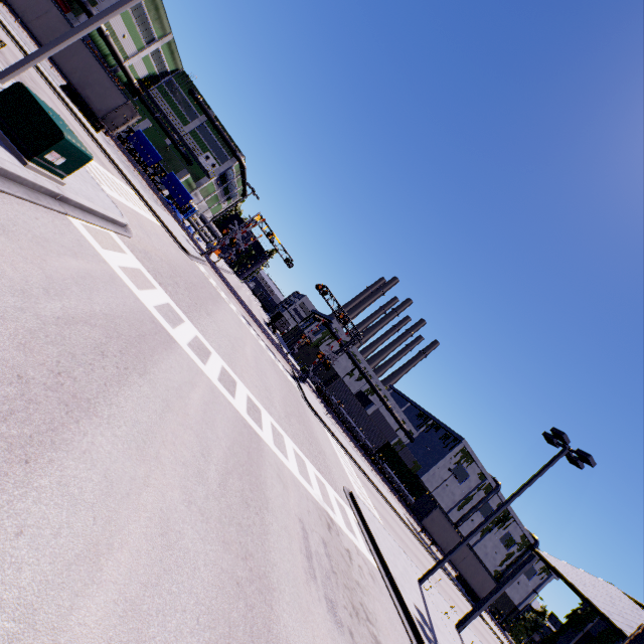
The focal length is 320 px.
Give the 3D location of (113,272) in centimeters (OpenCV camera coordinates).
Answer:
(-534, -127, 823)

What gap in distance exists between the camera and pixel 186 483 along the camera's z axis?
488 cm

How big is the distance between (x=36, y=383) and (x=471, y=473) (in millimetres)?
70991

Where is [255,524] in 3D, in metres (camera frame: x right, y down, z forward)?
(-1.22, 3.69, 5.86)

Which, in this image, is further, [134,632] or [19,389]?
[19,389]

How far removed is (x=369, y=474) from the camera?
32.5m

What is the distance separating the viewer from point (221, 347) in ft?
44.1

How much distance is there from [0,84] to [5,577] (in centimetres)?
1359

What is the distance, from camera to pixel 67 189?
8609 millimetres

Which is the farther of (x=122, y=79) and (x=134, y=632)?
(x=122, y=79)

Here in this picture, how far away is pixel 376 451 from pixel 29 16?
56.8 meters

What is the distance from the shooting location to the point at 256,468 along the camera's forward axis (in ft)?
25.4

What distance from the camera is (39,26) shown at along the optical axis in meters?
23.7

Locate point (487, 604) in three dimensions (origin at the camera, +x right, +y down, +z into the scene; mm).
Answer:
(8064, 13751, 15688)

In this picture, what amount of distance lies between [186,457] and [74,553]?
2612 mm

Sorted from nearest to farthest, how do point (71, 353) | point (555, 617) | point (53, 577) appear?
1. point (53, 577)
2. point (71, 353)
3. point (555, 617)

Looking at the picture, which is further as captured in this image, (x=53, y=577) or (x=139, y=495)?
(x=139, y=495)

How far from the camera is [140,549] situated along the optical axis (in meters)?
3.38

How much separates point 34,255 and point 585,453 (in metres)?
20.9

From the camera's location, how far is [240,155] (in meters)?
56.6

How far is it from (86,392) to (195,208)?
61706mm

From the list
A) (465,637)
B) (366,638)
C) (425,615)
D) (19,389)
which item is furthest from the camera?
(465,637)

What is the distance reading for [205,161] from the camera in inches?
2190
